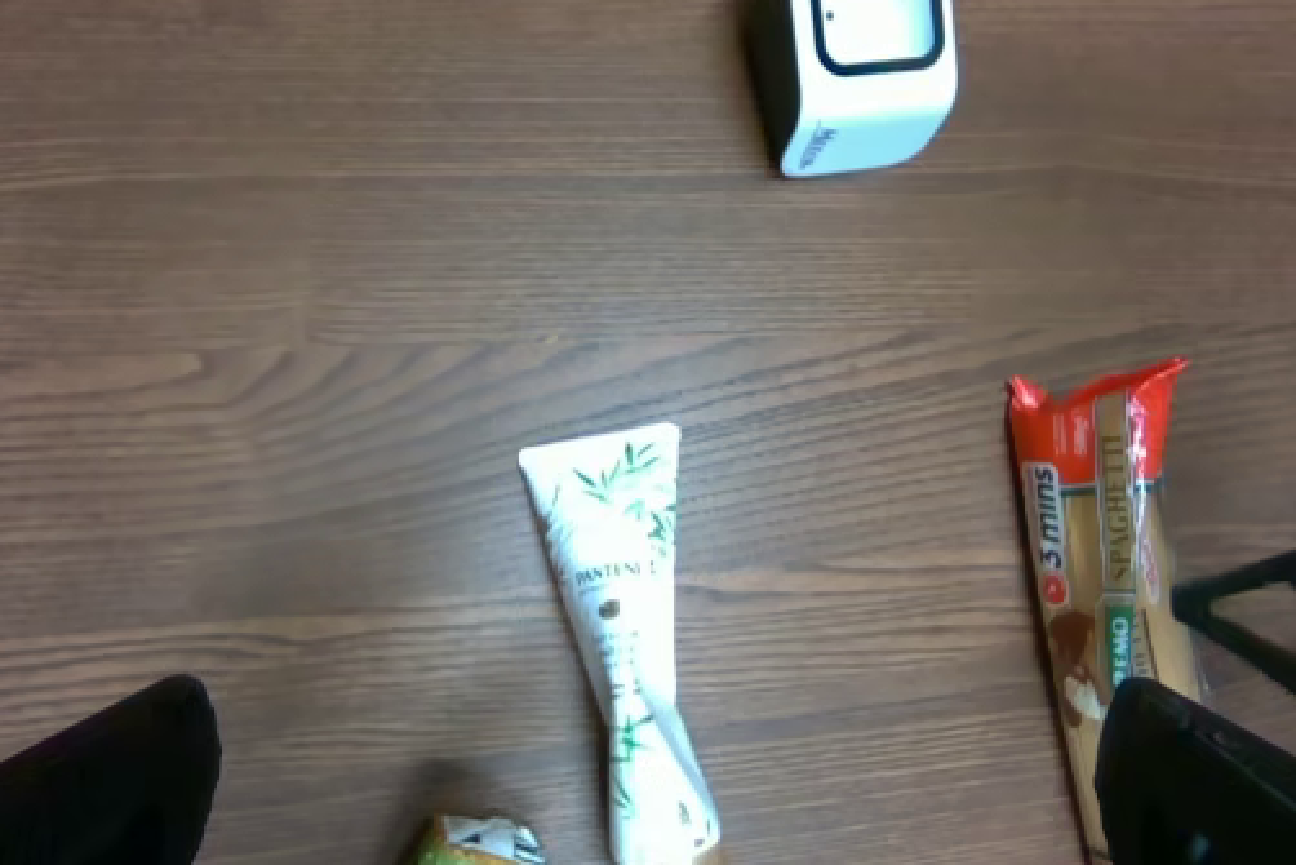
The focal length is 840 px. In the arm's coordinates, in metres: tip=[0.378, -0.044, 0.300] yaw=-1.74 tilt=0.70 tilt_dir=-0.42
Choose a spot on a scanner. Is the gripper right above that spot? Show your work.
Scanner: pixel (853, 58)
Going straight down, the gripper lands at: (500, 642)
Offset right in the picture ≈ 0.154 m
Offset up in the picture ≈ 0.284 m
Picture right, in the arm's axes = (cos(yaw), sin(yaw)) = (cos(-1.74), sin(-1.74)) = (-0.168, -0.986)
Picture up, in the arm's axes = (-sin(yaw), cos(yaw)) = (0.986, -0.168)
Move = offset right × picture right + offset up × picture up = 0.154 × (-0.168, -0.986) + 0.284 × (0.986, -0.168) = (0.254, -0.200) m
Target = tip + move = (0.378, -0.044) + (0.254, -0.200) = (0.632, -0.244) m
Distance to move = √(0.254² + (-0.200)²) = 0.323 m
Lined up (within 0.02 m)? 0.323 ≥ 0.02, so no
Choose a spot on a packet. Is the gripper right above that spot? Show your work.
Packet: pixel (1095, 582)
Going straight down, the gripper lands at: (500, 642)
Offset right in the picture ≈ 0.289 m
Offset up in the picture ≈ 0.032 m
Picture right, in the arm's axes = (cos(yaw), sin(yaw)) = (cos(-1.74), sin(-1.74)) = (-0.168, -0.986)
Picture up, in the arm's axes = (-sin(yaw), cos(yaw)) = (0.986, -0.168)
Move = offset right × picture right + offset up × picture up = 0.289 × (-0.168, -0.986) + 0.032 × (0.986, -0.168) = (-0.017, -0.290) m
Target = tip + move = (0.378, -0.044) + (-0.017, -0.290) = (0.361, -0.334) m
Distance to move = √((-0.017)² + (-0.290)²) = 0.290 m
Lined up (within 0.02 m)? 0.290 ≥ 0.02, so no
